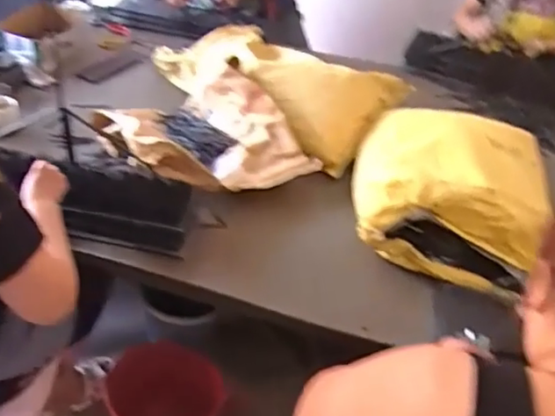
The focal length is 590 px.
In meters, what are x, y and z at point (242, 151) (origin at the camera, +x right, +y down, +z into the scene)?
(-0.091, -0.148, 1.547)

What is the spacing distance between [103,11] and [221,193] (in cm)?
142.3

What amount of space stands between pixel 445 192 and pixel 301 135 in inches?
16.88

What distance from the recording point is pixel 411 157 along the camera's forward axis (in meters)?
1.50

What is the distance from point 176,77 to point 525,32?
1379mm

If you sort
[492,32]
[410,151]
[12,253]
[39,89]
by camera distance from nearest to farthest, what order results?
[12,253]
[410,151]
[39,89]
[492,32]

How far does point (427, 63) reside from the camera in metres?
2.19

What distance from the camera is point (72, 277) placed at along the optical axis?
41.57 inches

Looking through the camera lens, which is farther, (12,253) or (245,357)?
(245,357)

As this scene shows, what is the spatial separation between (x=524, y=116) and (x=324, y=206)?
3.299ft

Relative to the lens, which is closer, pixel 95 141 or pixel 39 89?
pixel 95 141

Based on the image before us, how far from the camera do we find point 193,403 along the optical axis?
1353 mm

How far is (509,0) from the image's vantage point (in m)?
2.33

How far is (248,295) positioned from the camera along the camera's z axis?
122.5cm

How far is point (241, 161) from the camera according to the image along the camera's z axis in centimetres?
154.6

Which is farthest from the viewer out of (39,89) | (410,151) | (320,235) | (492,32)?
(492,32)

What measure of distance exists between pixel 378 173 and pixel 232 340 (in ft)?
1.86

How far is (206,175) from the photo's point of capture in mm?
1391

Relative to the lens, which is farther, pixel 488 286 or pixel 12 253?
pixel 488 286

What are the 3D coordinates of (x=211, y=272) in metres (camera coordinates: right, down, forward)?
(-0.141, 0.137, 1.260)

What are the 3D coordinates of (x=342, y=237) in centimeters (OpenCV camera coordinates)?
(14.7, 6.6, 134.6)

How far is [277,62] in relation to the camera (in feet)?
5.76

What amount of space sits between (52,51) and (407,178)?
1321 mm
